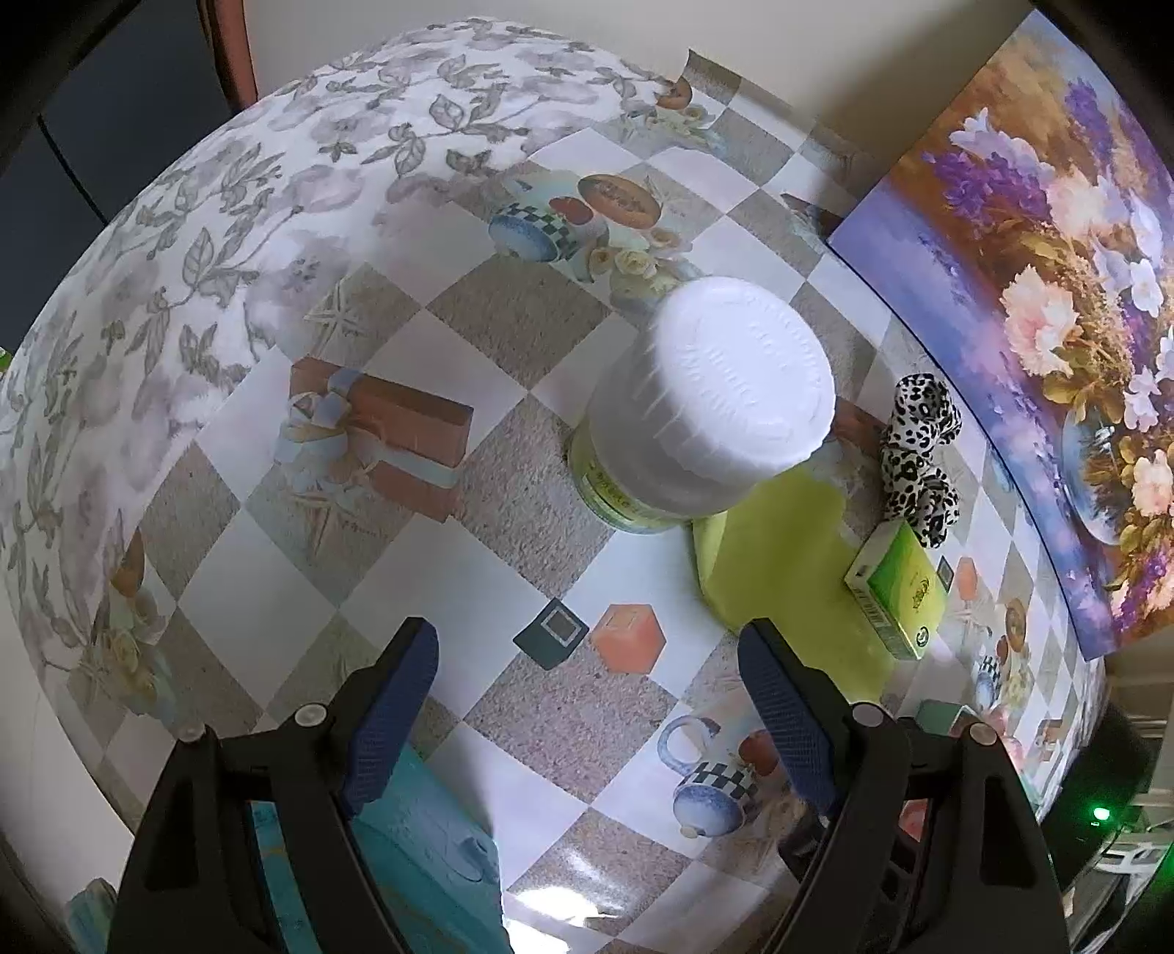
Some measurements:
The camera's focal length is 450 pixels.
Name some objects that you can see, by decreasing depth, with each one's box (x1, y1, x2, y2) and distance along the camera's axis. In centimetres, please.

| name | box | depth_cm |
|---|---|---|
| green cloth | [693, 467, 894, 702] | 19.6 |
| leopard print scrunchie | [880, 374, 962, 549] | 19.3 |
| small green box | [845, 520, 947, 660] | 18.2 |
| orange hexagonal block | [590, 604, 666, 674] | 17.9 |
| white plastic bottle | [569, 277, 836, 533] | 9.1 |

